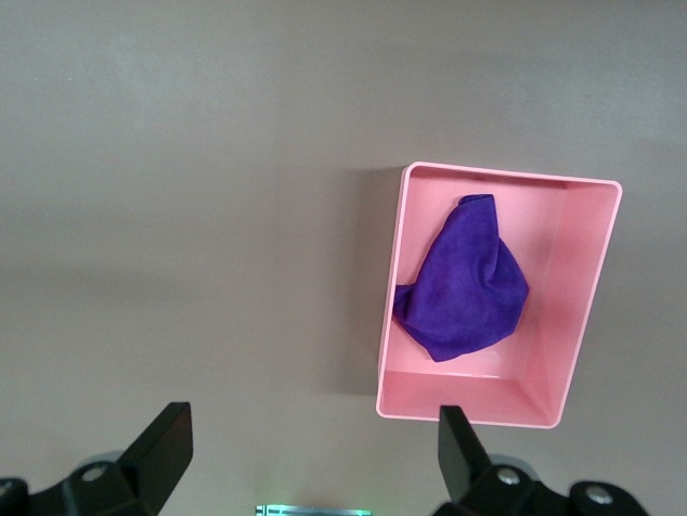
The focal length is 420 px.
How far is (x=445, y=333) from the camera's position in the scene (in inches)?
23.19

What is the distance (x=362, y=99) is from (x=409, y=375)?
1.288 ft

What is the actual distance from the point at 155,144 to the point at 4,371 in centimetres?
42.4

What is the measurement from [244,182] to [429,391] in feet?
1.26

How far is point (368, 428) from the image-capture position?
0.65 metres

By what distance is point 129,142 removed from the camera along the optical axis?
21.30 inches

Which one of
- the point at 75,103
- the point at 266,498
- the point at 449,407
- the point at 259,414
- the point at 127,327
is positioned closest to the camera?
the point at 449,407

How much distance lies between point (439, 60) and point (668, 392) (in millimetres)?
604

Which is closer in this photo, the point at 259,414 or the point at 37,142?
the point at 37,142

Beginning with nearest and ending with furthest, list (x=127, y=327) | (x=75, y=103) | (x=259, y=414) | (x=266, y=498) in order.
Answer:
(x=75, y=103)
(x=127, y=327)
(x=259, y=414)
(x=266, y=498)

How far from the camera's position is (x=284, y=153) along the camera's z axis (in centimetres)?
54.4

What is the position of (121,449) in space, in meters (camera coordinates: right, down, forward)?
(-0.355, 0.307, 0.667)

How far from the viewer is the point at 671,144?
1.764 feet

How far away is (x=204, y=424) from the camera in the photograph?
25.71 inches

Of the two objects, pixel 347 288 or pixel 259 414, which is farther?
pixel 259 414

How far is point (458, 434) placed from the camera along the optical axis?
4.91 inches

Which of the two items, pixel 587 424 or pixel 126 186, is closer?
pixel 126 186

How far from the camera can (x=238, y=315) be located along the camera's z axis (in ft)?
1.98

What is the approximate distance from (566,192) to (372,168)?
0.26 m

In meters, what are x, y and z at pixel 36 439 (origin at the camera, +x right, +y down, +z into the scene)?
(-0.487, 0.288, 0.662)

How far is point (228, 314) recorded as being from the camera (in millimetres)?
603

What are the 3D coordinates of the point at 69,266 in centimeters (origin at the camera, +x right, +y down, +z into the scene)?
(-38.3, 1.2, 58.5)

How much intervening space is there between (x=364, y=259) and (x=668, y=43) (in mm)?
458
